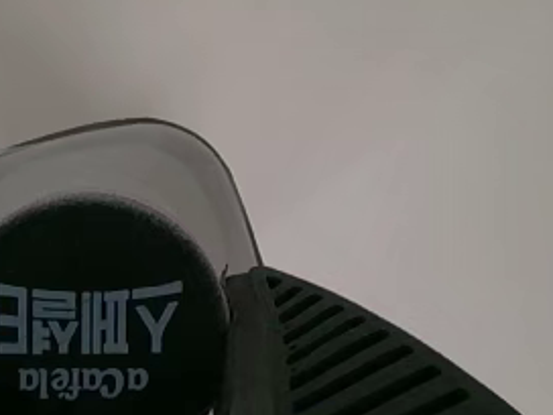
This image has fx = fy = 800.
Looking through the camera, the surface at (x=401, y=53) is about 304 mm away.
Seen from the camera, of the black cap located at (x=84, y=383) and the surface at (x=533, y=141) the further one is the surface at (x=533, y=141).
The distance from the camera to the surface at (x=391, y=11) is 304 mm.
